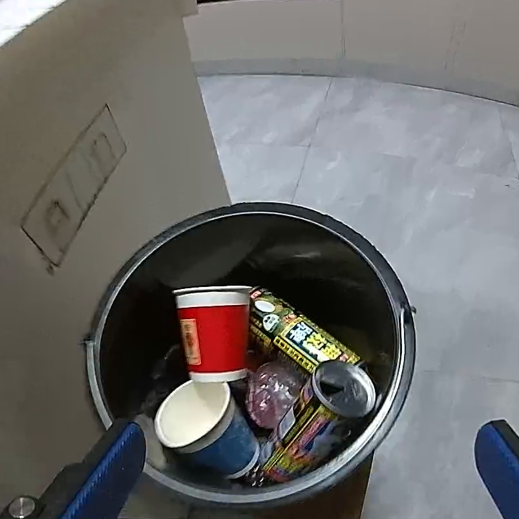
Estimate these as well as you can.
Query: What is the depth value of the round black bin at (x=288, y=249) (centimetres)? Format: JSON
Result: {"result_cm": 35.6}
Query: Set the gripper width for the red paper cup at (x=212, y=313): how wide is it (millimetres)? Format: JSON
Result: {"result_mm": 59}
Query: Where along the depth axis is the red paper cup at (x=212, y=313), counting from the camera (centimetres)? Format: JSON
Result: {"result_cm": 32.9}
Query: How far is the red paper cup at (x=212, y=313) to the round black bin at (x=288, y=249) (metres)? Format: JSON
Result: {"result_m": 0.089}
